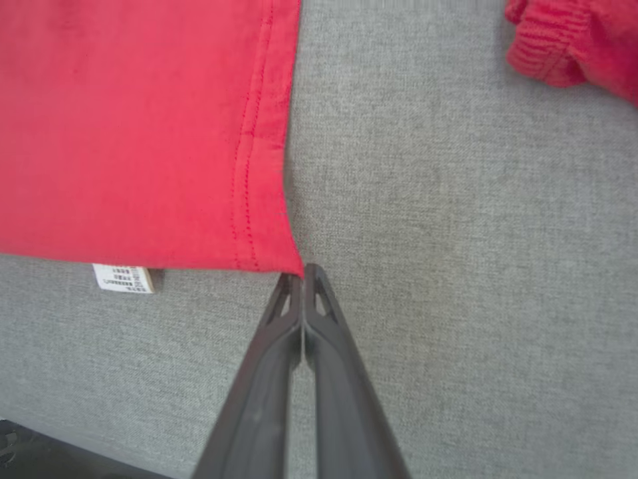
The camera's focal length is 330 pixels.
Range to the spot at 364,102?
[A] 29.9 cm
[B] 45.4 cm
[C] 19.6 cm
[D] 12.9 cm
[D]
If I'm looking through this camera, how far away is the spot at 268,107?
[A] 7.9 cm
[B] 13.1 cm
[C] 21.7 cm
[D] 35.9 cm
[B]
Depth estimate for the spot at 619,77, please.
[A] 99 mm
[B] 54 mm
[A]
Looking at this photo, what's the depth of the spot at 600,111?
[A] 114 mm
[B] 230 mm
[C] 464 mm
[A]
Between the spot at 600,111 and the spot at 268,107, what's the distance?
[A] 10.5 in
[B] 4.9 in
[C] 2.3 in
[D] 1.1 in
[B]
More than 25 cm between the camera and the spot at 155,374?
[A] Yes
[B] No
[B]
